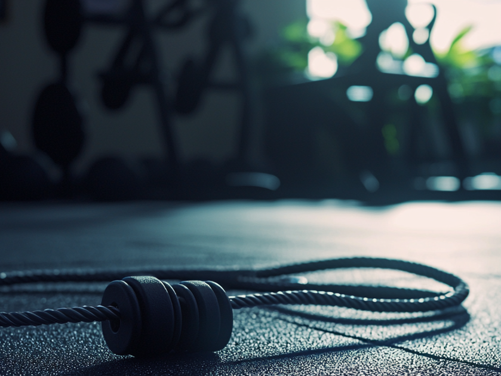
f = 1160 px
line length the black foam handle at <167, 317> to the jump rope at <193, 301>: 28 mm
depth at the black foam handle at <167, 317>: 949 mm
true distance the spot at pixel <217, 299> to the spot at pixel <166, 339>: 56 mm
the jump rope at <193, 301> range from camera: 965 mm
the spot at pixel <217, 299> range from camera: 977 mm
